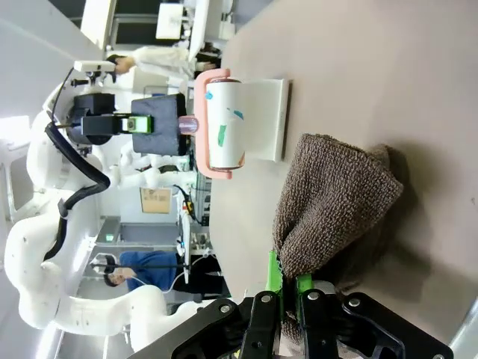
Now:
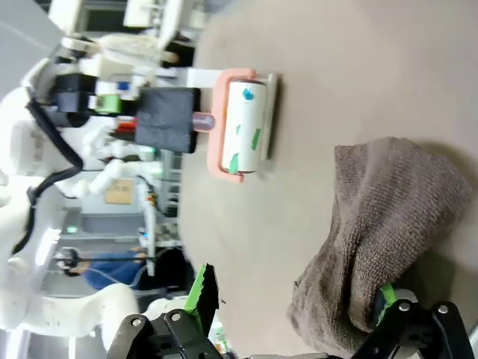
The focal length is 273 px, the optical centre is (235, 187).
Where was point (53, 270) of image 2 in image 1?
[89, 276]
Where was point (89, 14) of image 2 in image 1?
[121, 27]
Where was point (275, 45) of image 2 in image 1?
[286, 51]
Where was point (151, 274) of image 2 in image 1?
[187, 281]
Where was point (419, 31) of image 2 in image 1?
[404, 20]
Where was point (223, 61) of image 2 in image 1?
[244, 69]
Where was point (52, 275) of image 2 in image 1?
[88, 281]
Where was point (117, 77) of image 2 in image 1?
[153, 89]
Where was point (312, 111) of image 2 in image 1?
[318, 111]
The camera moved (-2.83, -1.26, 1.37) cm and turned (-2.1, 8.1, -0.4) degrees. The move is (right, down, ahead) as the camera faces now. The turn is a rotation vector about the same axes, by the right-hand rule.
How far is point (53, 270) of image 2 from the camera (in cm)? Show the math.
In image 1: (89, 276)
Lens distortion: too large to triangulate
Depth by eye ~ 340.2 cm
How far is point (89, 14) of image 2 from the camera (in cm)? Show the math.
In image 1: (121, 27)
Lens distortion: too large to triangulate
Depth by eye ~ 403.4 cm
